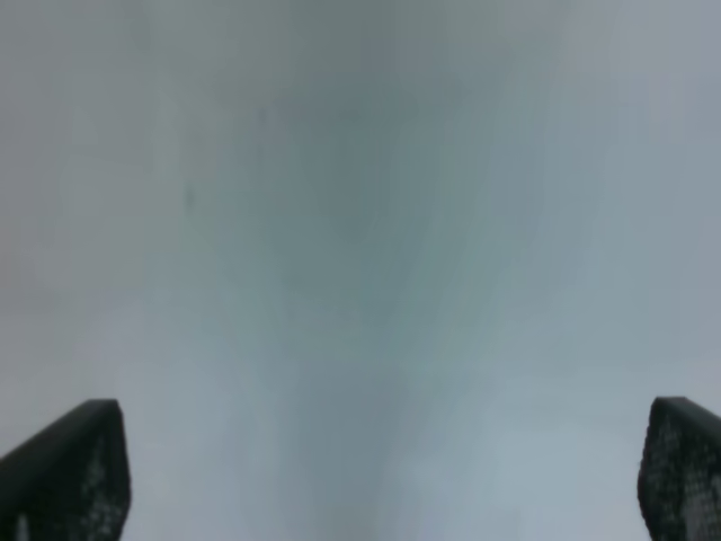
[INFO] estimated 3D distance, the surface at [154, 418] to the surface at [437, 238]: 17 cm
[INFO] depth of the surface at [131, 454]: 35 cm
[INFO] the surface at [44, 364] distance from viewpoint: 34 cm
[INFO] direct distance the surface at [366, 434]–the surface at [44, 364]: 16 cm
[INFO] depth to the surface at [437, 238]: 33 cm
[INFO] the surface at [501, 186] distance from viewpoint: 33 cm
